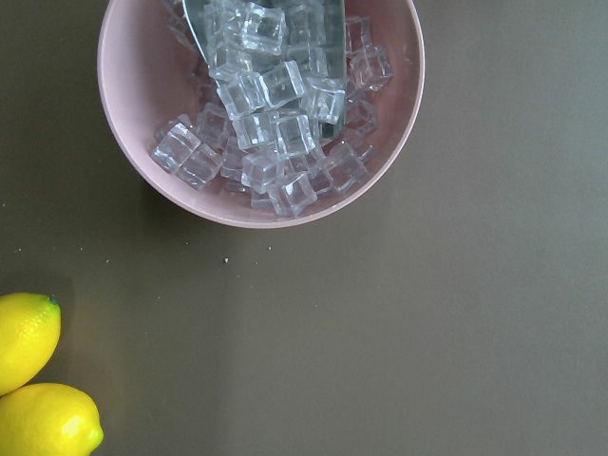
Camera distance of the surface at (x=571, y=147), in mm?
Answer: around 368 mm
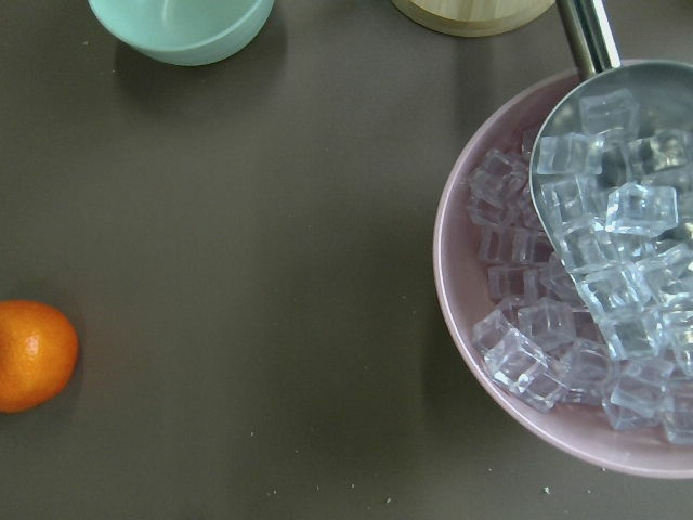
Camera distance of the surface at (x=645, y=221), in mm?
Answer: around 247 mm
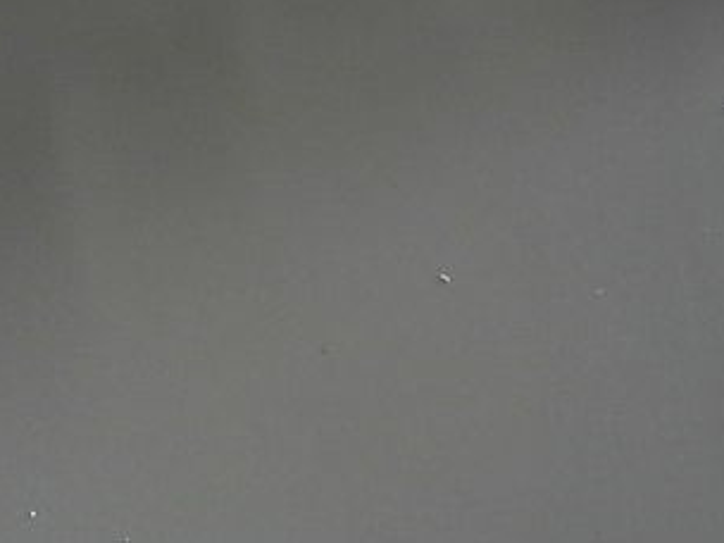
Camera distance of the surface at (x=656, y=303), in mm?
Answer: around 341 mm
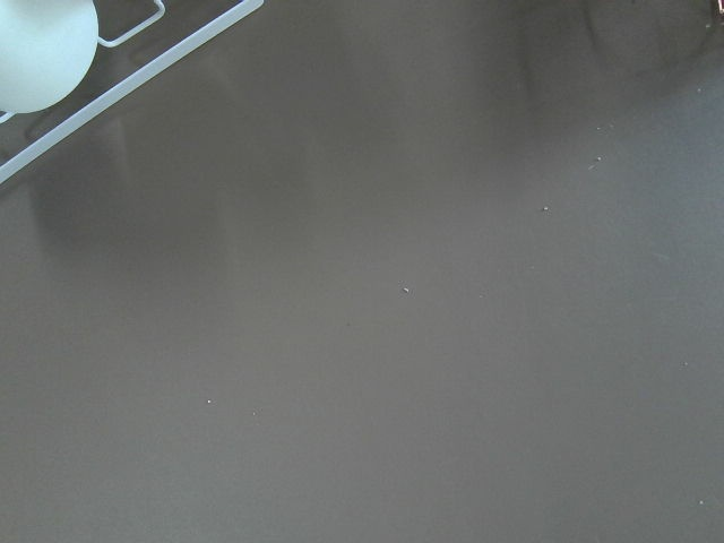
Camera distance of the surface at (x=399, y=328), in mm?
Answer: around 340 mm
